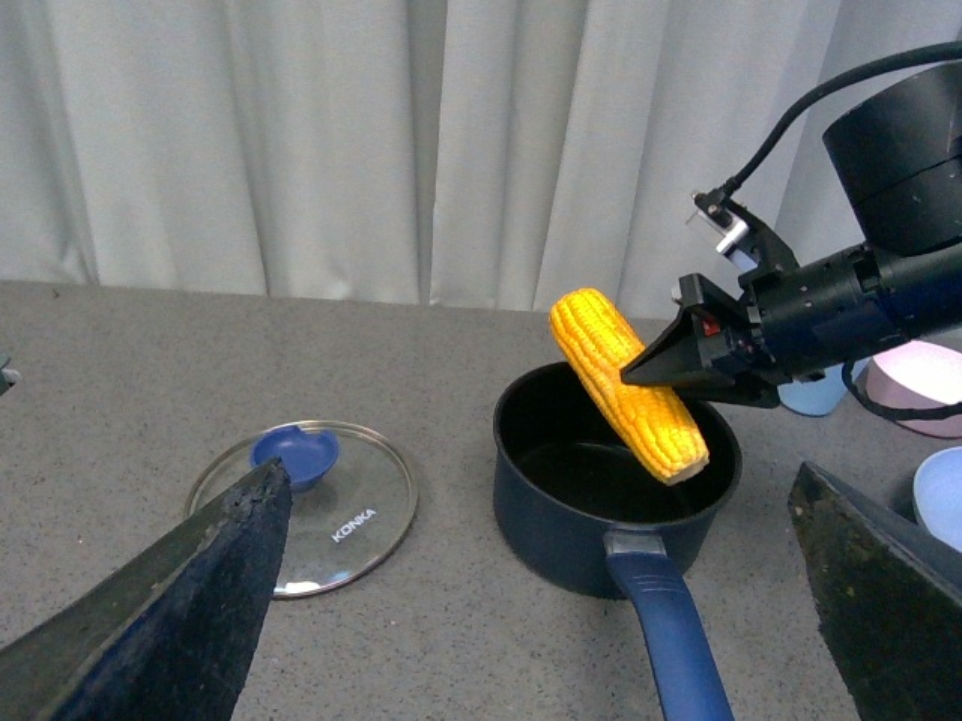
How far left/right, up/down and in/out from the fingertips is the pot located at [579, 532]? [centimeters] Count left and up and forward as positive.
(-5.1, -20.3, 18.9)

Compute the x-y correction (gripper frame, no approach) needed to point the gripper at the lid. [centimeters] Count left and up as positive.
(13.0, -25.1)

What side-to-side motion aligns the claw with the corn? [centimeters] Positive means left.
-7.8

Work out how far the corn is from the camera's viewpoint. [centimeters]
36.9

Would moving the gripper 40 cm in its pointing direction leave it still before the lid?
no

